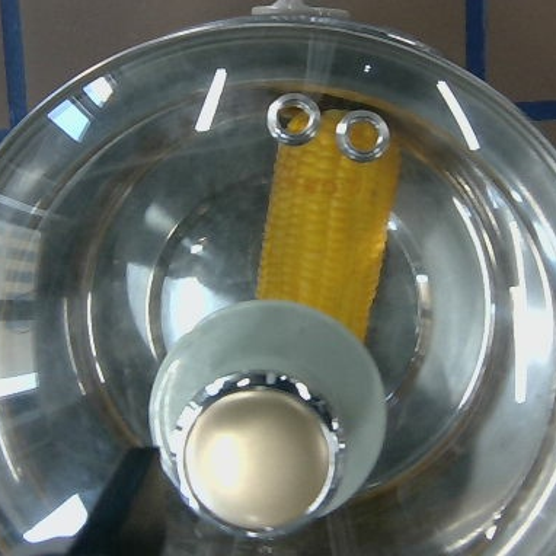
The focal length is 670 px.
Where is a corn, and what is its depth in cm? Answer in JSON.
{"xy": [329, 200], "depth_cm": 26.2}
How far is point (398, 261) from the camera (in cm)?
32.2
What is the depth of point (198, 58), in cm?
22.4
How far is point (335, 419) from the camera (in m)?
0.18
